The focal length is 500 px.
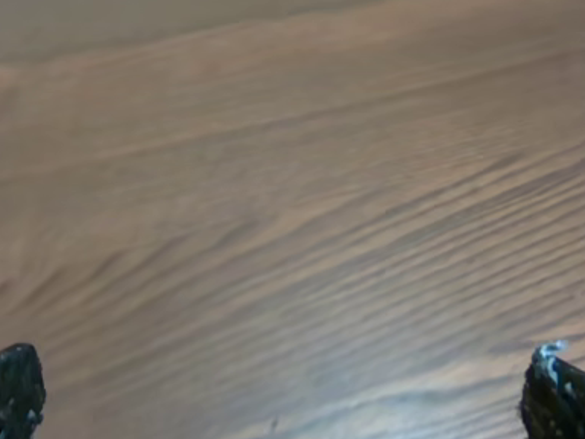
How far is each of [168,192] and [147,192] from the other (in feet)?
0.05

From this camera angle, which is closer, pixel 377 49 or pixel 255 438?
pixel 255 438

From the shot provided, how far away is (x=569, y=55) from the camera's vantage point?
422 mm

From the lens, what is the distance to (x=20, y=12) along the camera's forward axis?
1.353ft

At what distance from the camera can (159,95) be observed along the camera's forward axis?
1.314 ft

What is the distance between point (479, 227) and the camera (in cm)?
29.7

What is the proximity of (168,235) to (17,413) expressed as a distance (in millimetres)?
216

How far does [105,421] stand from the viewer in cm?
22.8

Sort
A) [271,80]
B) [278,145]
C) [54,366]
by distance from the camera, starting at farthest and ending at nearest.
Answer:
[271,80] → [278,145] → [54,366]

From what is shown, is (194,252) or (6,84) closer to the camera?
(194,252)

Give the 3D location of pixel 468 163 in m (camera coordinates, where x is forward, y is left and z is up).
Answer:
(0.334, -0.119, 0.038)

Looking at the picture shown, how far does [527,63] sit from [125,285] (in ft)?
1.20

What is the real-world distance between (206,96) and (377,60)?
0.15 meters

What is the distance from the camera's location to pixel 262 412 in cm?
22.9

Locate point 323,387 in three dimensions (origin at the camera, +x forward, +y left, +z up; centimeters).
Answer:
(23.5, -1.5, -7.9)

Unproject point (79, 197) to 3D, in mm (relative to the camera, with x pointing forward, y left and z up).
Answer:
(324, 140, 15)

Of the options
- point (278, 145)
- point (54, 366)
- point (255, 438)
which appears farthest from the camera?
point (278, 145)

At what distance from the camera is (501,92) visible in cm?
38.9

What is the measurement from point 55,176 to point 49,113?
80mm

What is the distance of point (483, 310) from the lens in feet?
0.85

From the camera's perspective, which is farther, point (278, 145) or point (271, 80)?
point (271, 80)

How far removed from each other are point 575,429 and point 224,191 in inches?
10.44

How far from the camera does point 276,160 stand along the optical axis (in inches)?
13.49
